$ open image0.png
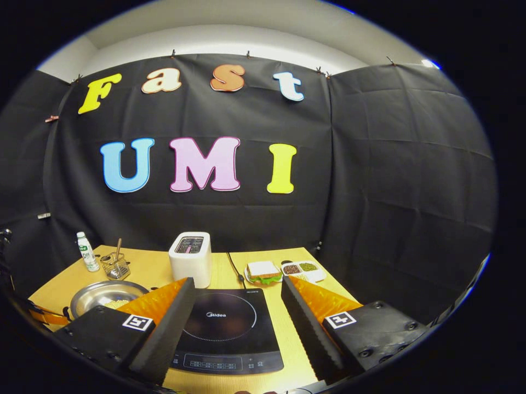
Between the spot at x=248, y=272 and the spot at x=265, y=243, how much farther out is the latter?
41.5 cm

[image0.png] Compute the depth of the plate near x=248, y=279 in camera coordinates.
58.1 cm

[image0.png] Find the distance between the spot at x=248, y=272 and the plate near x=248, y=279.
3.6 cm

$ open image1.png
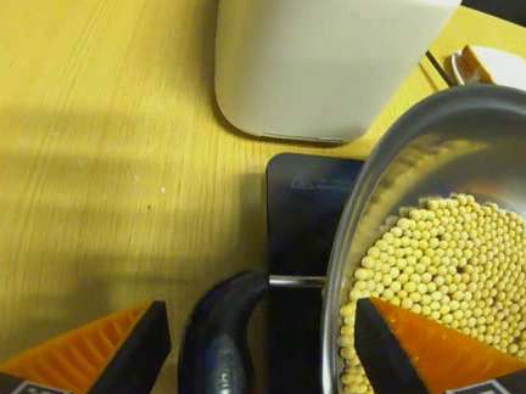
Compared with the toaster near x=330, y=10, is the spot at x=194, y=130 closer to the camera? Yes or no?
no

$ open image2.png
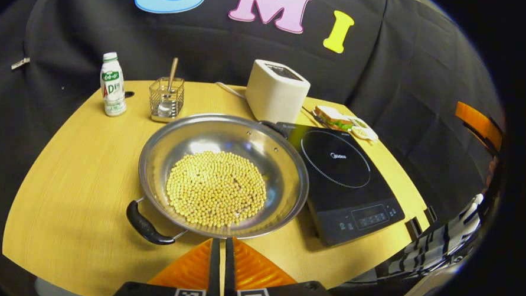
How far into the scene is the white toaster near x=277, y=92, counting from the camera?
46.6 cm

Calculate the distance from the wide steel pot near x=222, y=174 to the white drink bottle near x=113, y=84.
37.9 cm

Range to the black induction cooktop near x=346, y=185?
36.3 cm

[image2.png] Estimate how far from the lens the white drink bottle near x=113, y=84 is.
33.8 cm

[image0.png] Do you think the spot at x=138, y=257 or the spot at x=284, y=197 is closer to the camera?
the spot at x=138, y=257

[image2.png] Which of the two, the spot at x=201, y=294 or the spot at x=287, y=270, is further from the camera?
the spot at x=287, y=270

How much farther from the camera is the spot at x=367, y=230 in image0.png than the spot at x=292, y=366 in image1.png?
70.1 cm

